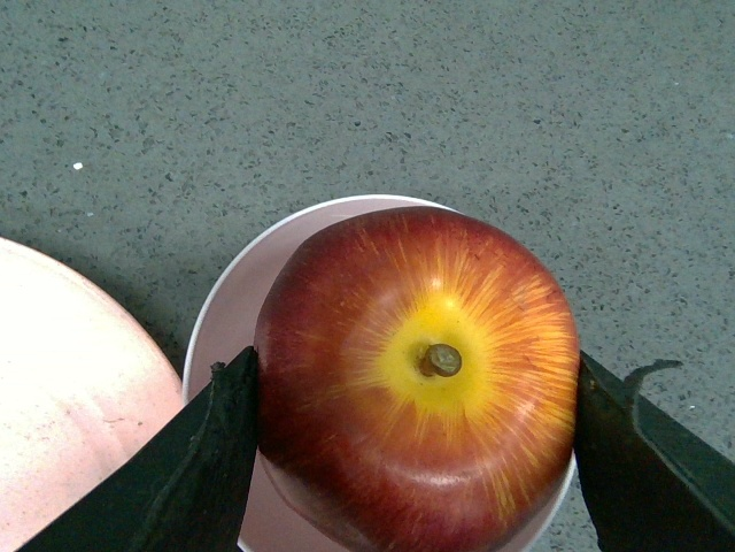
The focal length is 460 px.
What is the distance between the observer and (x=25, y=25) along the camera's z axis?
208mm

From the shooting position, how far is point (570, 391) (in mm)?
87

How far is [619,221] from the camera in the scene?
22.7 centimetres

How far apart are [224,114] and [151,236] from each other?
0.222 ft

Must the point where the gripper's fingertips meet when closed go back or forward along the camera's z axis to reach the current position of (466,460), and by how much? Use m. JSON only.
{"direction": "back", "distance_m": 0.022}

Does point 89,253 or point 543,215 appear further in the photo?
point 543,215

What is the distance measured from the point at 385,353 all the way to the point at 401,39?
215 mm

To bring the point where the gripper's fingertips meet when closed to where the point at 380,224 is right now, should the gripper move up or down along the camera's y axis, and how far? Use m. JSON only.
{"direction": "up", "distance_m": 0.030}

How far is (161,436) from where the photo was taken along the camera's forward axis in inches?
2.80

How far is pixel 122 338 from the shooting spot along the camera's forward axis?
144 mm

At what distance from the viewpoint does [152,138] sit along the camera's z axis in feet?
0.65

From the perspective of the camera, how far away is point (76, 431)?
15.0cm

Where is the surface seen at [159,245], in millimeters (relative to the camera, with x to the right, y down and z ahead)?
(-83, -15, 183)

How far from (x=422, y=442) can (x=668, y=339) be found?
184 mm

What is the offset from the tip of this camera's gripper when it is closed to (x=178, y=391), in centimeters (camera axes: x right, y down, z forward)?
(-6.8, 1.4, 3.7)

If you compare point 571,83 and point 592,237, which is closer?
point 592,237

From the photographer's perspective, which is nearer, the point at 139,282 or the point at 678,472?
the point at 678,472

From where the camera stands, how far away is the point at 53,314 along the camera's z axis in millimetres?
150

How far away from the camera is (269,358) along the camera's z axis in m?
0.09

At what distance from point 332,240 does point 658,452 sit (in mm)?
67

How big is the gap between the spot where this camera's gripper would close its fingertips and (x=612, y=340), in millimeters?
144

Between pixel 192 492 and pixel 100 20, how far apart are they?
23.8 centimetres

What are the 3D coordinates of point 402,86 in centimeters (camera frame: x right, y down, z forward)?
(1.8, -10.0, 23.3)

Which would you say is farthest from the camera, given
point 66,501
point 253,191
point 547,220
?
point 547,220

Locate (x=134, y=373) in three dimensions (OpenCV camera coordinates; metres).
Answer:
(-0.074, 0.029, 0.146)

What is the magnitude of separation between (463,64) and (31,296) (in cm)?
22.4

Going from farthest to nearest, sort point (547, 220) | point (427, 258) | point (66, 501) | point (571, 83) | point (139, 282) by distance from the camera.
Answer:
point (571, 83), point (547, 220), point (139, 282), point (66, 501), point (427, 258)
